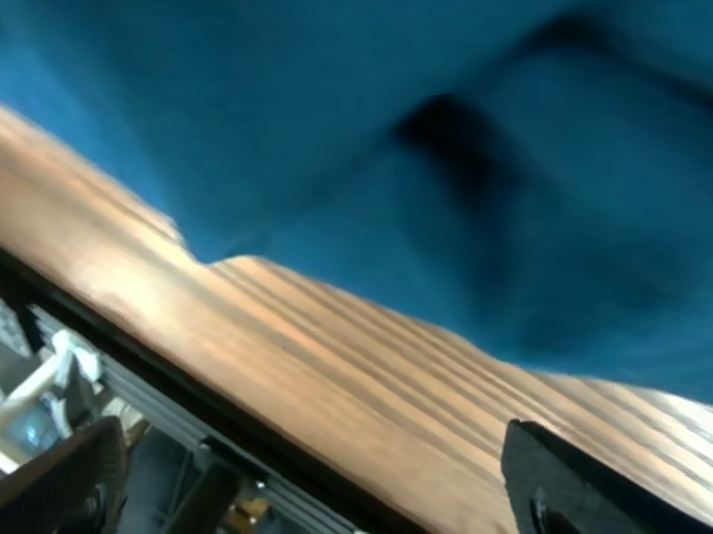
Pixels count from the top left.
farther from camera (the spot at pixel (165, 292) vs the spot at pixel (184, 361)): the spot at pixel (184, 361)
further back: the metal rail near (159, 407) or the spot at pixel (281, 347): the metal rail near (159, 407)
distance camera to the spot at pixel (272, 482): 10.8 inches
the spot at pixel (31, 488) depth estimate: 2.4 inches
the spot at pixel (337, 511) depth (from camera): 10.3 inches
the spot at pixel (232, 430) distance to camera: 10.6 inches
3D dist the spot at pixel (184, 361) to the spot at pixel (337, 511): 4.6 inches
